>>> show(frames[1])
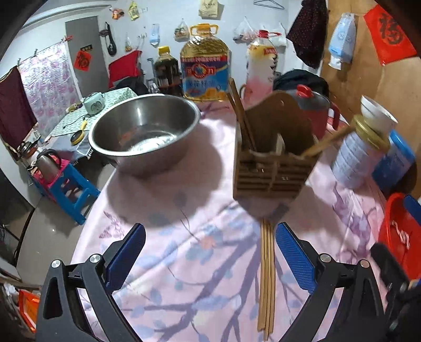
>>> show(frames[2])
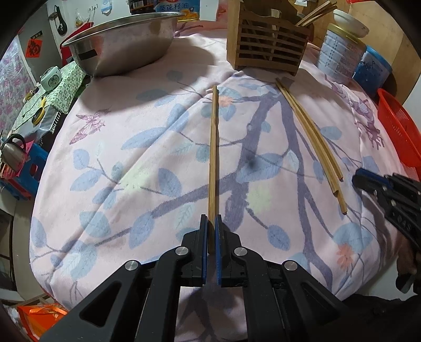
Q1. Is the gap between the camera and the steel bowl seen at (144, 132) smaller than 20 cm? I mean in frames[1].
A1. No.

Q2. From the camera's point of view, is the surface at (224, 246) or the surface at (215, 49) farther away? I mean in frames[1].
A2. The surface at (215, 49).

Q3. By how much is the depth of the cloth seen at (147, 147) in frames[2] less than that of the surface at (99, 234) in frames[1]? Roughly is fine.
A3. 11 cm.

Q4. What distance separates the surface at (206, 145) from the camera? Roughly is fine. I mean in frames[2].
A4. ~16 cm.

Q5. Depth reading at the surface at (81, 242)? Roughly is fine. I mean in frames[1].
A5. ~25 cm.

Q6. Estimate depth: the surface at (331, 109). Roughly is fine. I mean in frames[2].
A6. ~22 cm.

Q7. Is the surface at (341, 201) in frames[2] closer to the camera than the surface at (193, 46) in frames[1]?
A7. Yes.

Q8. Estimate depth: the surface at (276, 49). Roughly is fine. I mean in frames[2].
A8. ~21 cm.

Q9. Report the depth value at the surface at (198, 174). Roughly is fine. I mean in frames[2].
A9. ~15 cm.

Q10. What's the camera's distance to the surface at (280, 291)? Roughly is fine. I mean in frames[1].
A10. ~20 cm.

